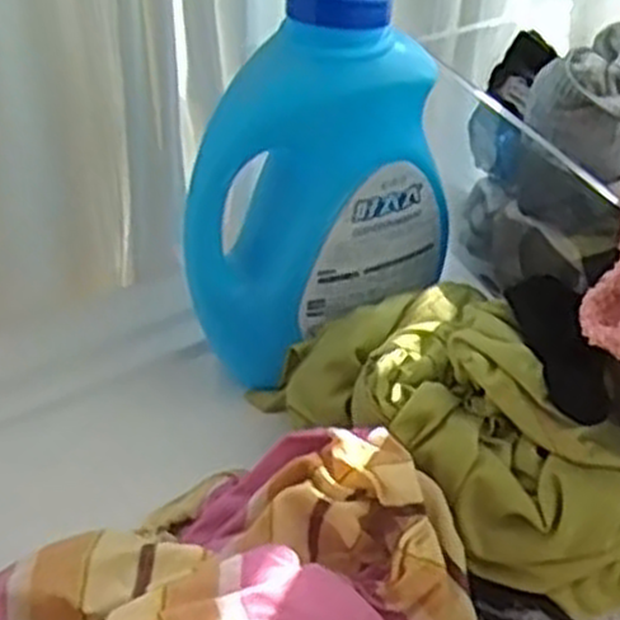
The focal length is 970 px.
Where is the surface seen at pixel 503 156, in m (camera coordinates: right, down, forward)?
(0.124, -0.098, 0.617)

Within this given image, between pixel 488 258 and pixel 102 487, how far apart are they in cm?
32.5

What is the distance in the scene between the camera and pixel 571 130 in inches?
23.29

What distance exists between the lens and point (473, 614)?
1.738ft

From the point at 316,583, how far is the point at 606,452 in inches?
7.10

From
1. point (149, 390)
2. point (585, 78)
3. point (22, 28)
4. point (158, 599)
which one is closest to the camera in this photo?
point (158, 599)

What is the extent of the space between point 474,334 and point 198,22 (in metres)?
0.293

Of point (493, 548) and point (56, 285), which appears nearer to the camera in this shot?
point (493, 548)

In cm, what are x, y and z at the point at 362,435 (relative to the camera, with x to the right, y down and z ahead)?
(3.0, 7.1, 54.6)

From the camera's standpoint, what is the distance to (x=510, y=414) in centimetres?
52.5

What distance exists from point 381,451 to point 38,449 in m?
0.288

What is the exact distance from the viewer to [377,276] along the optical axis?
0.632 meters

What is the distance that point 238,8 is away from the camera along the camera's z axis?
0.641 m

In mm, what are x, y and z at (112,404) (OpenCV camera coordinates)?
(-143, 69, 709)

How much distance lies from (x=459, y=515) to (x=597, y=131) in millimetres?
243

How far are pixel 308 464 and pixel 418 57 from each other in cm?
24.6

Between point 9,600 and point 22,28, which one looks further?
point 22,28

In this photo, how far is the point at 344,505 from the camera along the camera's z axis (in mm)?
519

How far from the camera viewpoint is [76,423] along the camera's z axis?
703 mm

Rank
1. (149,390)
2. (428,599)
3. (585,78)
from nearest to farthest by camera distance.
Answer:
(428,599) < (585,78) < (149,390)

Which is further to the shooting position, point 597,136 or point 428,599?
point 597,136

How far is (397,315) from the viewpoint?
1.979ft

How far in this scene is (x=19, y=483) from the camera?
27.21 inches
